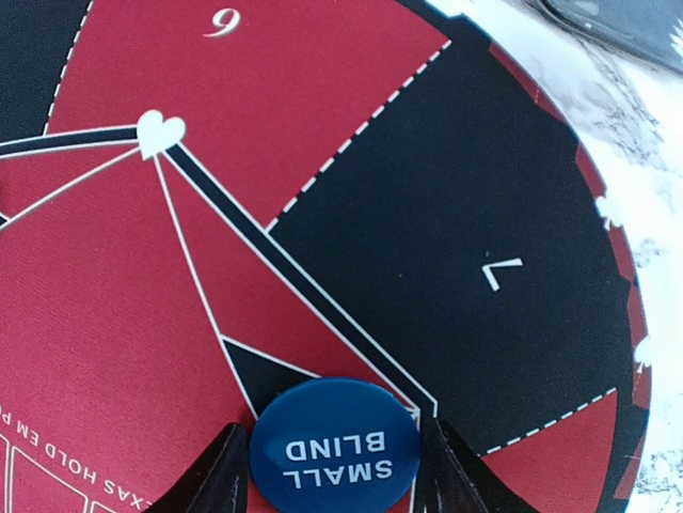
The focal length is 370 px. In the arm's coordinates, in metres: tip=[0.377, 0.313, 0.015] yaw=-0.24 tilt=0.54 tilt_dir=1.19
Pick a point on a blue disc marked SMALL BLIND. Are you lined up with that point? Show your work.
Blue disc marked SMALL BLIND: at (333, 444)
Going straight down, the gripper lands at: (336, 440)
Error right in the picture ~ -0.001 m
Error up in the picture ~ 0.000 m
Picture right, in the arm's axes = (cos(yaw), sin(yaw)) = (cos(-0.24), sin(-0.24)) = (0.971, -0.238)
Picture up, in the arm's axes = (-sin(yaw), cos(yaw)) = (0.238, 0.971)
Move = error right * picture right + error up * picture up = -0.001 * (0.971, -0.238) + 0.000 * (0.238, 0.971) = (-0.001, 0.000) m
Goal = tip + move = (0.377, 0.313) + (-0.001, 0.000) = (0.376, 0.313) m
Distance to move = sqrt((-0.001)**2 + 0.000**2) = 0.001 m
Lined up (within 0.02 m)? 0.001 < 0.02, so yes
